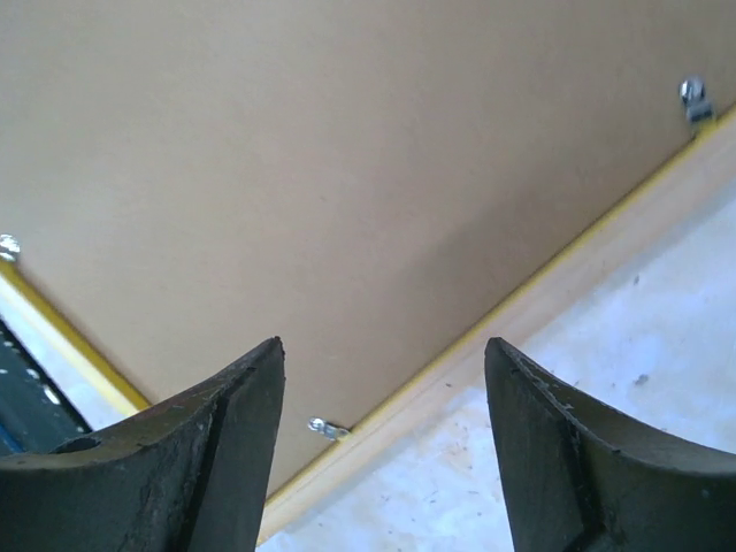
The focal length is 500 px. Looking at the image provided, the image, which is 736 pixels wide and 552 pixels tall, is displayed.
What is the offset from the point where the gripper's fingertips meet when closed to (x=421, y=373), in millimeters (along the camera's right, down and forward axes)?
(19, 23, 78)

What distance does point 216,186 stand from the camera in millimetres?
233

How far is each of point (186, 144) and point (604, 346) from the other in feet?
0.669

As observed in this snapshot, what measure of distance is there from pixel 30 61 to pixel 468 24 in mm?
211

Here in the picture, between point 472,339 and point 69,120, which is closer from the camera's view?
point 472,339

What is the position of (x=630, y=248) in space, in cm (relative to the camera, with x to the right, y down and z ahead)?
(9.7, -1.0, 17.7)

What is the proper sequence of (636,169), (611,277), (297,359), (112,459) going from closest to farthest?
(112,459) → (636,169) → (611,277) → (297,359)

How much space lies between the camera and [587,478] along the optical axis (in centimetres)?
7.1

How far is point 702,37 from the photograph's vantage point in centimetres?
15.4

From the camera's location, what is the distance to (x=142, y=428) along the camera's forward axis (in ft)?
0.271

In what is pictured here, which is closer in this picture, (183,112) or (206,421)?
(206,421)

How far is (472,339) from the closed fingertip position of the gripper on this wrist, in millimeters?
74

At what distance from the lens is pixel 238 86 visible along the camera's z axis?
214mm

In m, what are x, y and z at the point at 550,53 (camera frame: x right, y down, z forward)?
(0.064, -0.078, 0.170)

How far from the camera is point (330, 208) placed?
217 millimetres

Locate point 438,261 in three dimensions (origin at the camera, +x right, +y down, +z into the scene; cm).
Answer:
(3.0, -0.6, 20.8)

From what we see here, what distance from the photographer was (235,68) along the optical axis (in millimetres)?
211

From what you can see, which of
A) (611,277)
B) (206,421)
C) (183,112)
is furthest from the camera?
(183,112)

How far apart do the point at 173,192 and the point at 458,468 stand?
0.193m

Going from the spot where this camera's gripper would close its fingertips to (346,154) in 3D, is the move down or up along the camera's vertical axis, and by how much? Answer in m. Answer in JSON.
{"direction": "up", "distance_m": 0.072}

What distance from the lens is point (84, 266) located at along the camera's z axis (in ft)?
0.907

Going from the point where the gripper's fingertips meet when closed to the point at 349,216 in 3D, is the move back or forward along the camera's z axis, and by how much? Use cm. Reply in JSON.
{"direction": "forward", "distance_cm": 6.6}

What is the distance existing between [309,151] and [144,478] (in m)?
0.167

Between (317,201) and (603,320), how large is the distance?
13.0 centimetres

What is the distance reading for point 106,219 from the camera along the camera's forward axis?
0.261m

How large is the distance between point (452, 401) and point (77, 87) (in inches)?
9.13
